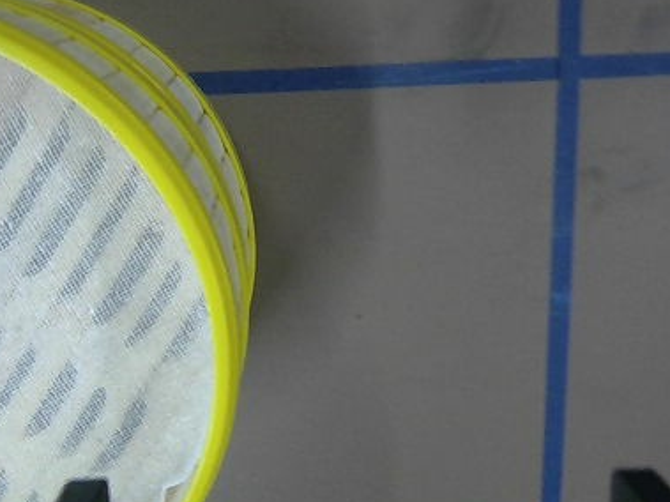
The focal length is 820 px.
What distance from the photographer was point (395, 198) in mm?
359

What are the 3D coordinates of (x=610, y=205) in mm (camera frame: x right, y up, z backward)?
(122, 20, -366)

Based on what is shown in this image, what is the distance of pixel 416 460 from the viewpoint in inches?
15.77

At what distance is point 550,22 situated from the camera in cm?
33.9

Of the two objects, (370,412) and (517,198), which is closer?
(517,198)

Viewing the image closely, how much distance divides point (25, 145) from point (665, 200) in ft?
0.882

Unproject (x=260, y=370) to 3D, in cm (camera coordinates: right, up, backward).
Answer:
(-3.4, -5.5, -38.2)

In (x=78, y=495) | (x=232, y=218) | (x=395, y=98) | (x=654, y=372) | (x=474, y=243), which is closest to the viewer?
(x=78, y=495)

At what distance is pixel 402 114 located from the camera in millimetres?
348

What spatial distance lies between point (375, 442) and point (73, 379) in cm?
16.4

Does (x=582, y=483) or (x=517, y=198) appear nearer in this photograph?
(x=517, y=198)

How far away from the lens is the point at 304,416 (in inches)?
15.36

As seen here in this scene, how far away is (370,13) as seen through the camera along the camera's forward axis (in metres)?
0.334

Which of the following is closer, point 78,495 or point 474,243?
point 78,495

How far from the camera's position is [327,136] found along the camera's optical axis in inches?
13.74

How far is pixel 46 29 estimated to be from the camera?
24.8cm

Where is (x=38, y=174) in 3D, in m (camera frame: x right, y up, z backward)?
(-0.097, 0.025, -0.261)

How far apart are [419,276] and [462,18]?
0.115m

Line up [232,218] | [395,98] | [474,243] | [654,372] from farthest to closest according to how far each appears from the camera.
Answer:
[654,372] → [474,243] → [395,98] → [232,218]

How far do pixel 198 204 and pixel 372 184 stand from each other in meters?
0.132

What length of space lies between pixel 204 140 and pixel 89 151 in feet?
0.164

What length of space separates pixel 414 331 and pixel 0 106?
0.681ft

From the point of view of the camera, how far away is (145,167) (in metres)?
0.229
